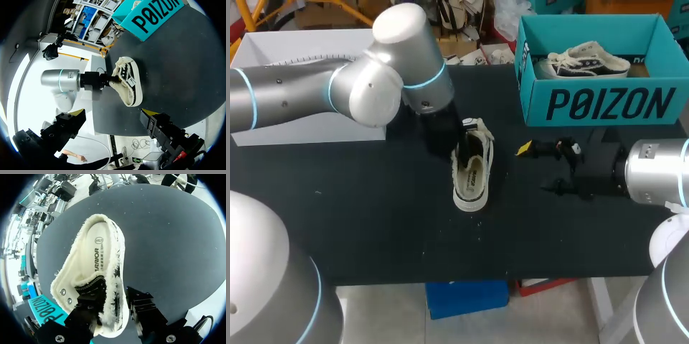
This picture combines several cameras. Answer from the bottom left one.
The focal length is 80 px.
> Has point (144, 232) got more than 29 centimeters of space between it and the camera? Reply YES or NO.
NO.
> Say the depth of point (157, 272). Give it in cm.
About 12.3 centimeters.
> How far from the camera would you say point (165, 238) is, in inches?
About 4.5 inches.
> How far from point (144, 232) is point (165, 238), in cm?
About 4.4 centimeters.
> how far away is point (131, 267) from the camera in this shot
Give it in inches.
About 5.4 inches.
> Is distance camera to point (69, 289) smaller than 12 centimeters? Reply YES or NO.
YES.
